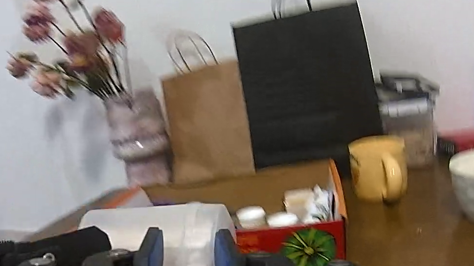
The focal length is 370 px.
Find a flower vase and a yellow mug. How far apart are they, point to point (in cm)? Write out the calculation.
Flower vase: pixel (136, 122), depth ≈ 80.7 cm
Yellow mug: pixel (378, 164), depth ≈ 49.0 cm
Offset in the image plane ≈ 40.6 cm
Depth offset = 80.7 - 49.0 = 31.7 cm
Distance = √(offset in the image plane² + depth offset²) = √(40.6² + 31.7²) = 51.5 cm
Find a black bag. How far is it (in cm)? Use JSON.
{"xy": [304, 67], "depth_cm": 63.2}
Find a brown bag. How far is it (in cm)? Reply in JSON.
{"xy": [204, 98], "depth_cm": 78.2}
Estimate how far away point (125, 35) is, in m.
0.895
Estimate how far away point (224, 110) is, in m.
0.759
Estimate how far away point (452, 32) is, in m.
0.579
